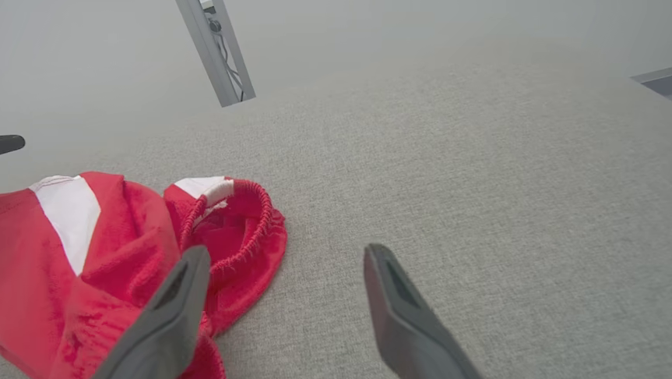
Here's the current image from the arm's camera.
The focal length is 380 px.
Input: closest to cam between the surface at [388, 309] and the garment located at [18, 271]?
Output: the surface at [388, 309]
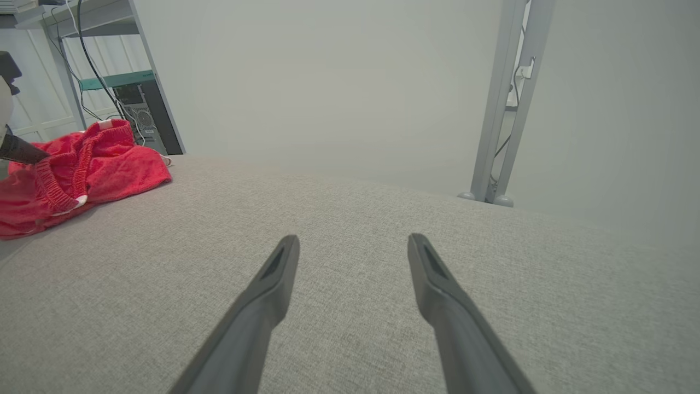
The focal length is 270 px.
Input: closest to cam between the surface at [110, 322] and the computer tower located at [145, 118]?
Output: the surface at [110, 322]
